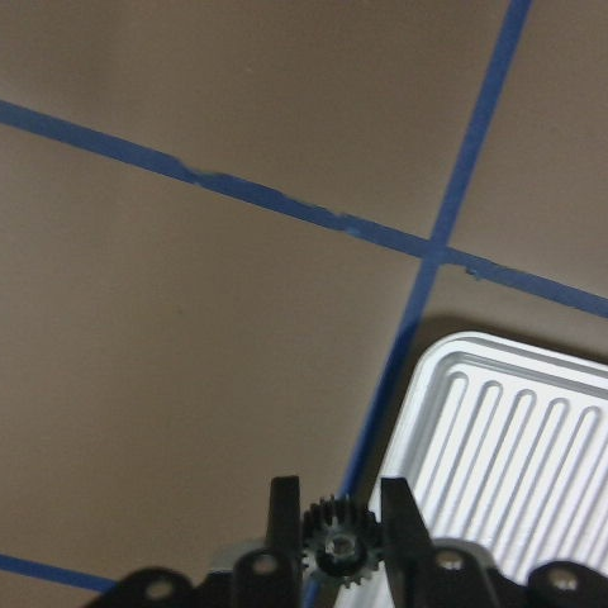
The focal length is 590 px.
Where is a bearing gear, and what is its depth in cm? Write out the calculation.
Location: (340, 531)
Opposite edges: (342, 498), (342, 584)
Span in pixels = 584 − 498 = 86 px
True span ≈ 2.1 cm
Distance = focal length × true span / span in pixels = 590 × 2.1 / 86 = 14.4 cm
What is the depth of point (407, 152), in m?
0.283
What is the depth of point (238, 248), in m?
0.291
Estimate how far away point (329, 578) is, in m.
0.149
